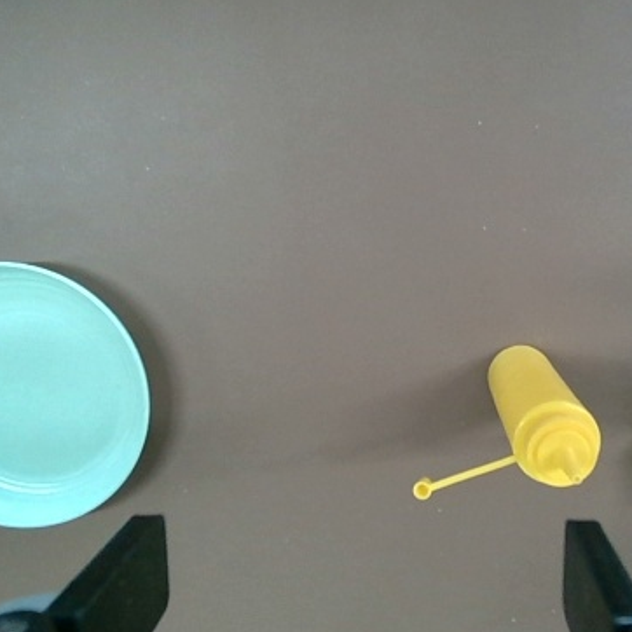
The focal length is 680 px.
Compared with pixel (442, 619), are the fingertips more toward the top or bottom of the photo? Top.
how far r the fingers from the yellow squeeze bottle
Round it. Around 21 centimetres.
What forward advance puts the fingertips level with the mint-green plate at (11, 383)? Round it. Around 34 centimetres.
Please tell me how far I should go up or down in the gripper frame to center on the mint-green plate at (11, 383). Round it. 5 centimetres down.
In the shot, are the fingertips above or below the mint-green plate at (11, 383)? Below.
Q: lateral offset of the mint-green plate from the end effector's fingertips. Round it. 29 centimetres to the left.
